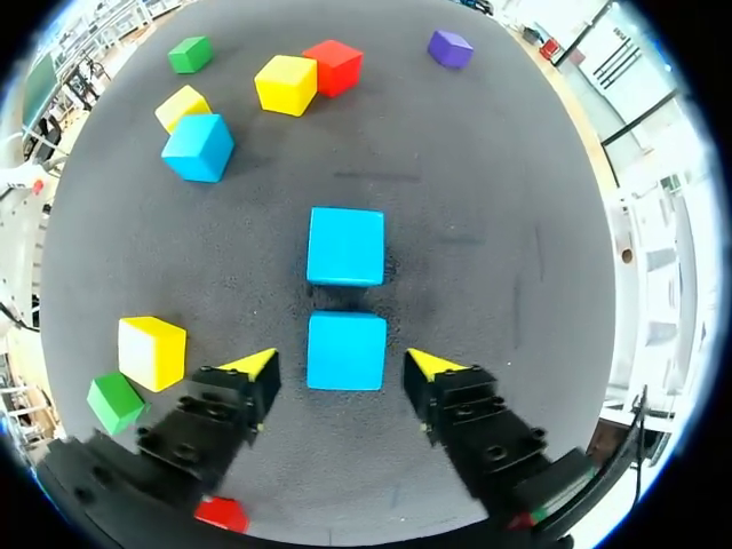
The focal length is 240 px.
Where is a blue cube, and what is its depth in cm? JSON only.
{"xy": [347, 342], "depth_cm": 8.8}
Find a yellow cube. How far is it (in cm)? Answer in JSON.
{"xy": [286, 85], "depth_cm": 10.8}
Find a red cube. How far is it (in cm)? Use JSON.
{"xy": [339, 62], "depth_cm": 11.2}
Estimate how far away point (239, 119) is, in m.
0.13
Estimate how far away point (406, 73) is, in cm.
15.1
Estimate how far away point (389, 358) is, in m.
0.12
